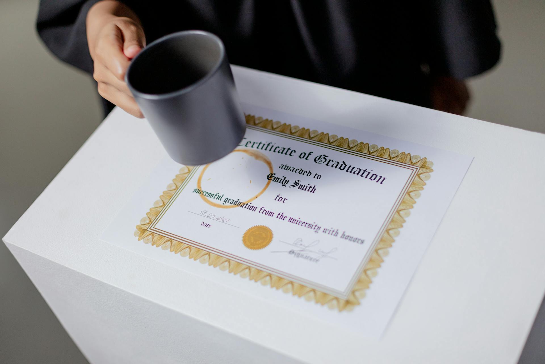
Query: Kindly provide the distance between the white paper near (312, 208) and the mug rim near (184, 88). Give it in centimeters.
Result: 14.8
Query: Depth ordering question: the gray mug near (188, 96) in front of the white paper near (312, 208) relative to the camera?
Result: Yes.
Query: For this image, determine the depth of the mug rim near (184, 88). Give it in centimeters.
Result: 57.2
